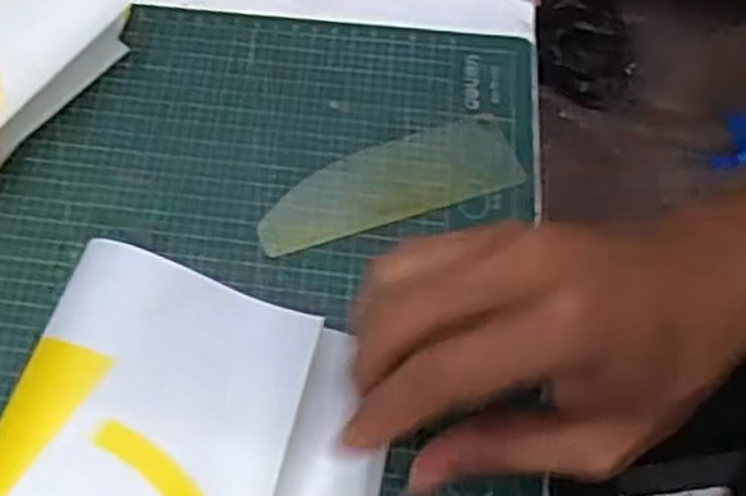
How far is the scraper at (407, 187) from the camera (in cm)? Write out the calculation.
Edge pixels: (257, 226), (514, 148)
Physical size ~ 12.3 cm
Size in pixels = sqrt((514 - 257)**2 + (226 - 148)**2) = 269 px
Focal length ~ 870 px
Distance = focal length * physical size / size in pixels = 870 * 12.3 / 269 = 39.8 cm
